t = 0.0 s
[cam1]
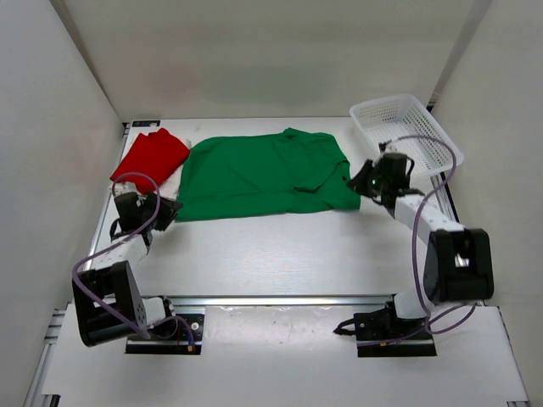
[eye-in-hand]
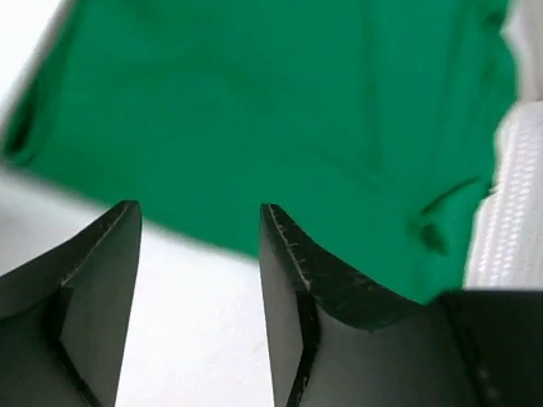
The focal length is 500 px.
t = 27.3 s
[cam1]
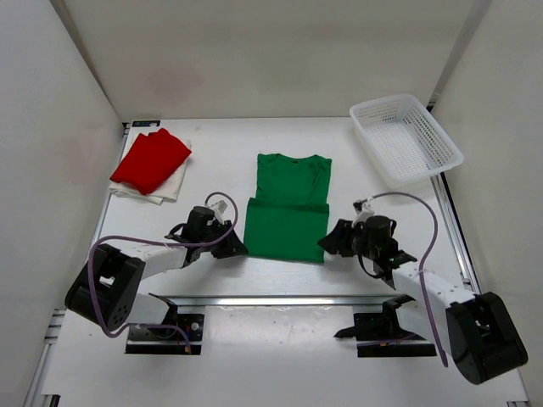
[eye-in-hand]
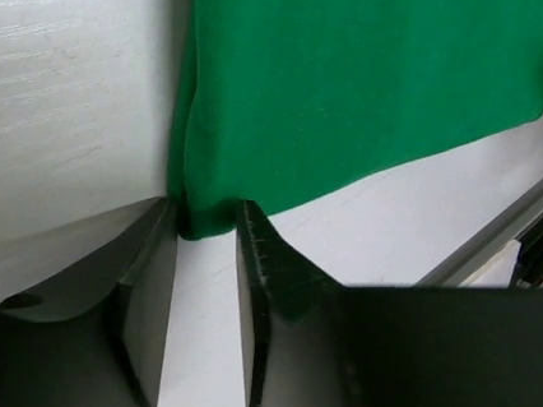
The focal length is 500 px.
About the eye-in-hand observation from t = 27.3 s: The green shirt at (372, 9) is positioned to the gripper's right.
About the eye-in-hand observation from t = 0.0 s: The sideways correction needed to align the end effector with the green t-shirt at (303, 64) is 0.05 m right.
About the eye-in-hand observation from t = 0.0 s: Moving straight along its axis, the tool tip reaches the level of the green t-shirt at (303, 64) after 0.15 m.
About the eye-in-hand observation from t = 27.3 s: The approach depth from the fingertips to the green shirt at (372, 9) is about 0.07 m.
